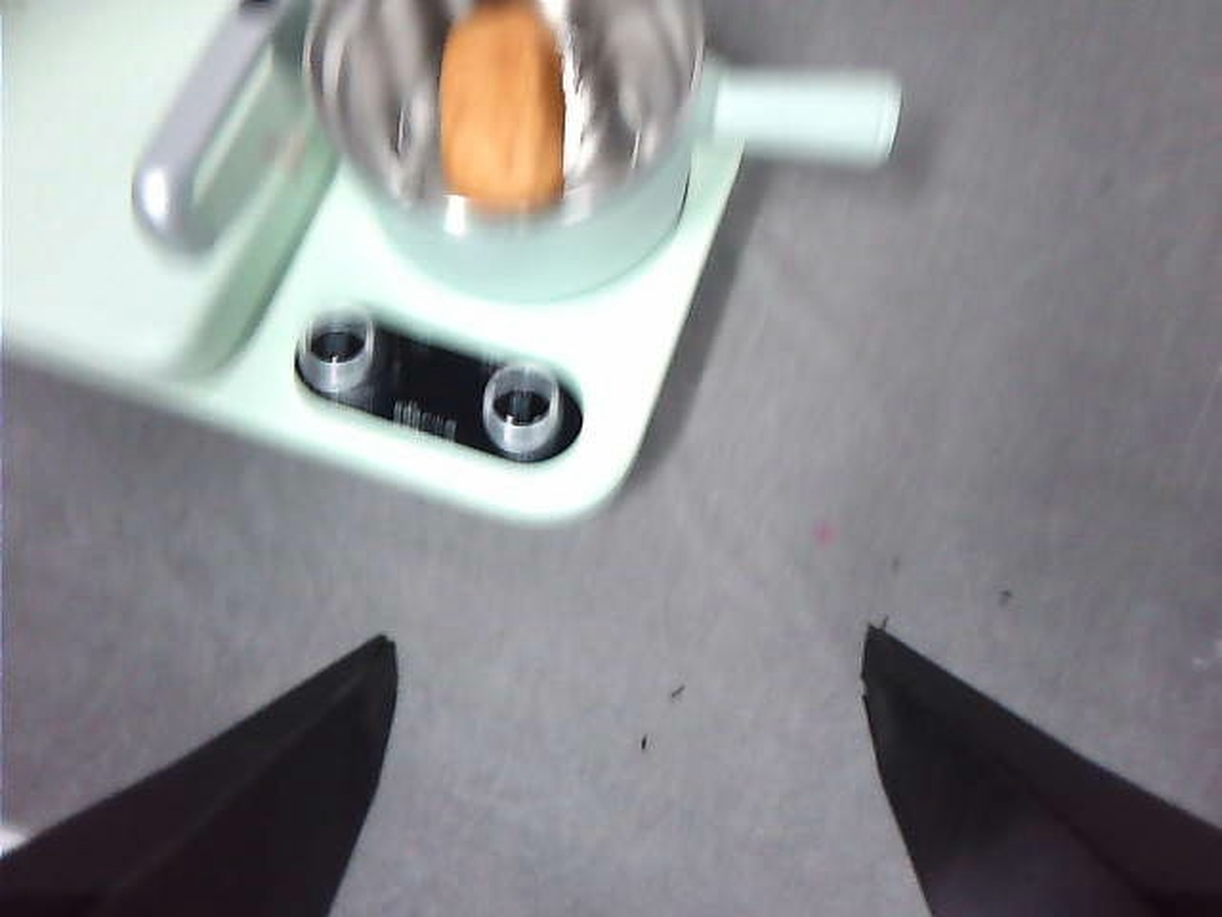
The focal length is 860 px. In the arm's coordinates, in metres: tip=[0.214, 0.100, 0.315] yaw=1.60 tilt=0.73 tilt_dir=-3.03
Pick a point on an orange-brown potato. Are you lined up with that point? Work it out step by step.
Orange-brown potato: pixel (501, 106)
Where the gripper would land if lowered vertically: (671, 744)
Offset right in the picture ≈ -0.061 m
Offset up in the picture ≈ 0.229 m
Picture right, in the arm's axes = (cos(yaw), sin(yaw)) = (cos(1.60), sin(1.60)) = (-0.029, 1.000)
Picture up, in the arm's axes = (-sin(yaw), cos(yaw)) = (-1.000, -0.029)
Move = offset right × picture right + offset up × picture up = -0.061 × (-0.029, 1.000) + 0.229 × (-1.000, -0.029) = (-0.227, -0.068) m
Target = tip + move = (0.214, 0.100) + (-0.227, -0.068) = (-0.013, 0.032) m
Distance to move = √((-0.227)² + (-0.068)²) = 0.237 m
Lined up (within 0.02 m)? 0.237 ≥ 0.02, so no
